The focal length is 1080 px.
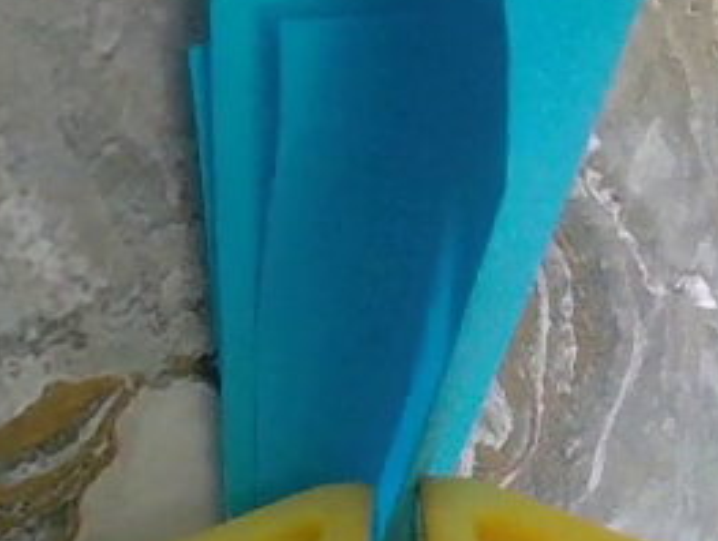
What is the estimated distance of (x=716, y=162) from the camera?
136 mm

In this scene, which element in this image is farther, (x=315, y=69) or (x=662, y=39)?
(x=662, y=39)

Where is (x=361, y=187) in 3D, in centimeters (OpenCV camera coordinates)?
(0.0, -0.7, 8.9)

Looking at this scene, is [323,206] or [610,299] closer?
[323,206]

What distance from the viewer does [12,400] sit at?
77mm

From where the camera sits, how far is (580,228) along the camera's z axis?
4.66 inches

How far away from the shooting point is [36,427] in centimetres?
7.9

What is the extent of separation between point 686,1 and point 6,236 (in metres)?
0.088

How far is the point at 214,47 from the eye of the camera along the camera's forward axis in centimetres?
8.2

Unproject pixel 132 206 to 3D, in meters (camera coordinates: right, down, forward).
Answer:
(-0.017, -0.005, 0.081)

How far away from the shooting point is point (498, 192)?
0.313ft

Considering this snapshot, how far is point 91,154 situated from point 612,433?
0.075m

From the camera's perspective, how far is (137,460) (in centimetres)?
8.5

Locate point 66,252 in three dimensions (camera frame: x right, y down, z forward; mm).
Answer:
(-21, -1, 78)

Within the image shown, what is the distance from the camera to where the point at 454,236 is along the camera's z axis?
9.4 cm

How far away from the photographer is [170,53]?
0.081 meters

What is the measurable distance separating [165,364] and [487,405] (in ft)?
0.130

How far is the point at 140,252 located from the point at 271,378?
1.6 cm

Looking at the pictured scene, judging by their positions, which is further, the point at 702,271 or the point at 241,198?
the point at 702,271
